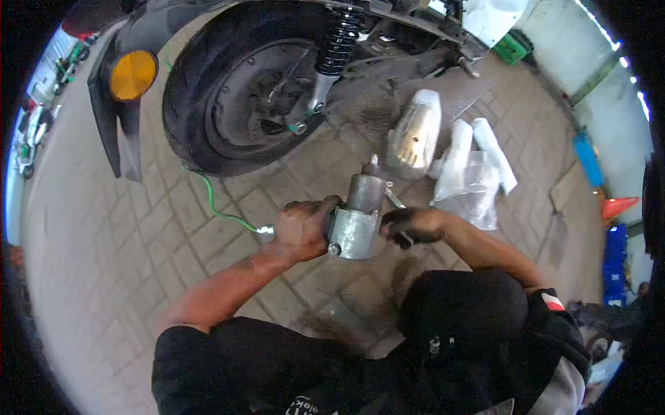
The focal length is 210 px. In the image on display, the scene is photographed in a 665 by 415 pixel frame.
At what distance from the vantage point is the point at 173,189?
64.0cm

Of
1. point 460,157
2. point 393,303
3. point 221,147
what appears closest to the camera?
point 221,147

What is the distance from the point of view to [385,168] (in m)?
0.698

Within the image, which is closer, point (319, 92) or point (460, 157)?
point (319, 92)

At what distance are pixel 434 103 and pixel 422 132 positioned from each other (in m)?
0.204

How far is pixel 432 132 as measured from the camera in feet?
2.289

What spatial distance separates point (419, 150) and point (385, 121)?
0.603 ft

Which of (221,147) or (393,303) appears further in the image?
(393,303)

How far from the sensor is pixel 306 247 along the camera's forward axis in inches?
13.22

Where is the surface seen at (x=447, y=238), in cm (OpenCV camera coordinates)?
(21.2, 6.2, 35.2)

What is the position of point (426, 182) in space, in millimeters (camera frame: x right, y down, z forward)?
(319, -78, 690)

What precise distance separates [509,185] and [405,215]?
0.700 m

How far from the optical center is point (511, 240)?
0.679 metres

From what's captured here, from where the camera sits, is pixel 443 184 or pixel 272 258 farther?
pixel 443 184

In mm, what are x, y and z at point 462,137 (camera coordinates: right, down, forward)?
(498, -265, 687)

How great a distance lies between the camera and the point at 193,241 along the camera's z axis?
23.73 inches

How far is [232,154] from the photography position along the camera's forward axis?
0.444 meters

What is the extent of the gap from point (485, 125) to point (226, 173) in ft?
3.365

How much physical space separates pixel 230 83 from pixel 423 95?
2.506ft

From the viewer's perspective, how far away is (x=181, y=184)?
2.134 feet

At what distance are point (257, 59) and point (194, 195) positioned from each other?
546 millimetres

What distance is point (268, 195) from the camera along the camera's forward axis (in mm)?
677

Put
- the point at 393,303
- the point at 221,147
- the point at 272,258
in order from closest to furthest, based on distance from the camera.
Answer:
the point at 272,258 < the point at 221,147 < the point at 393,303
